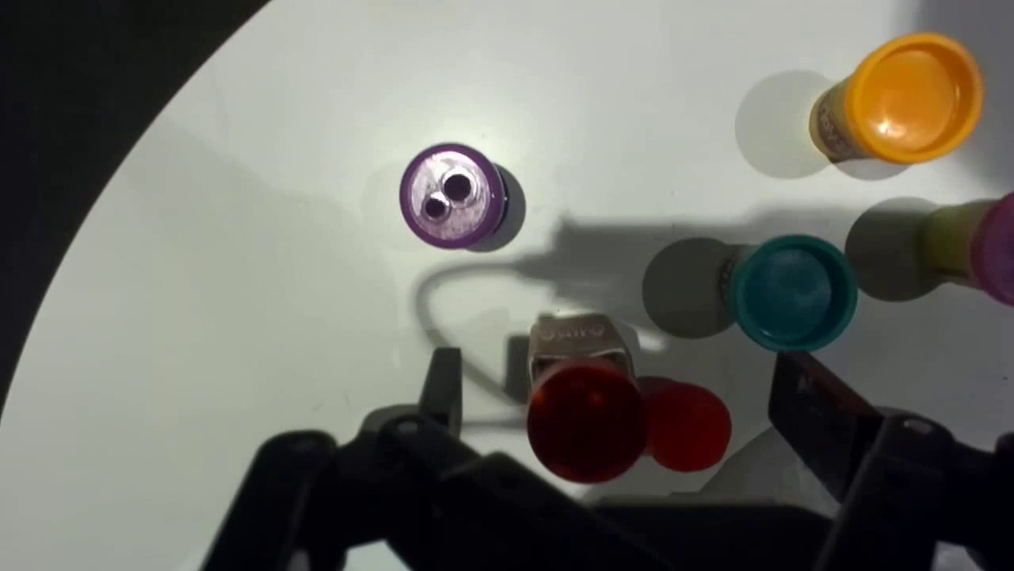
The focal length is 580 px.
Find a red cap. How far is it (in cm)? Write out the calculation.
Position in the image: (586, 407)
Edge pixels: (587, 358), (587, 482)
Apparent size = 482 - 358 = 124 px
Real size ≈ 4.4 cm
Depth = focal length × real size / apparent size = 580 × 4.4 / 124 = 20.6 cm
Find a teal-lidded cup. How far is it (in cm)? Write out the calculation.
Position in the image: (787, 282)
Edge pixels: (736, 320), (848, 264)
Apparent size = √((848 - 736)² + (320 - 264)²) = 125 px
Real size ≈ 5.0 cm
Depth = focal length × real size / apparent size = 580 × 5.0 / 125 = 23.2 cm
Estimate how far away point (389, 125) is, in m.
0.302
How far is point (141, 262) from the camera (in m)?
0.320
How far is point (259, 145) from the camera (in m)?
0.308
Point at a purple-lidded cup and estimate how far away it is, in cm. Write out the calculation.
Position in the image: (452, 193)
Edge pixels: (399, 196), (506, 196)
Apparent size = 506 - 399 = 107 px
Real size ≈ 4.6 cm
Depth = focal length × real size / apparent size = 580 × 4.6 / 107 = 24.9 cm
